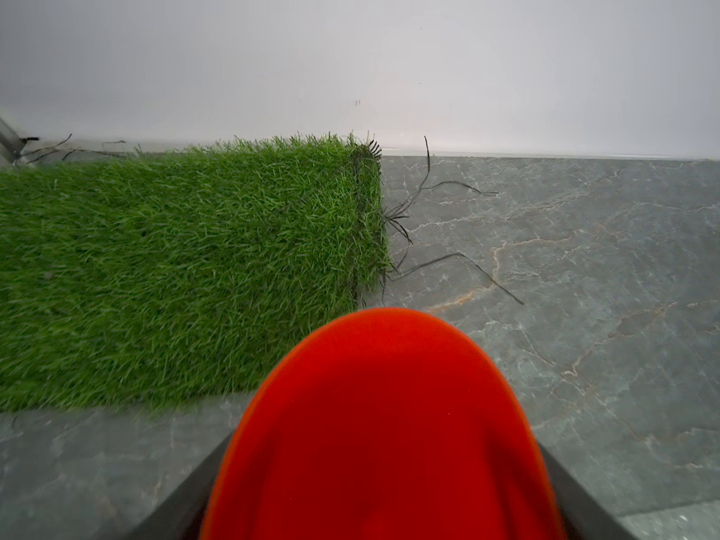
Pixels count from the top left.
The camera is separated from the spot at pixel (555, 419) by 9 in.
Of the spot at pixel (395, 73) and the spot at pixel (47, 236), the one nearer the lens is the spot at pixel (47, 236).
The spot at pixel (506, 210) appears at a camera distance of 13 in.
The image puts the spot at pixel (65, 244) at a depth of 9 in.
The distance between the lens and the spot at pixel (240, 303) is 9 in.
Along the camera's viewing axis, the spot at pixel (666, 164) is 16 in out.
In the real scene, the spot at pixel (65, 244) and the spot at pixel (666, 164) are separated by 27 in, point to point.
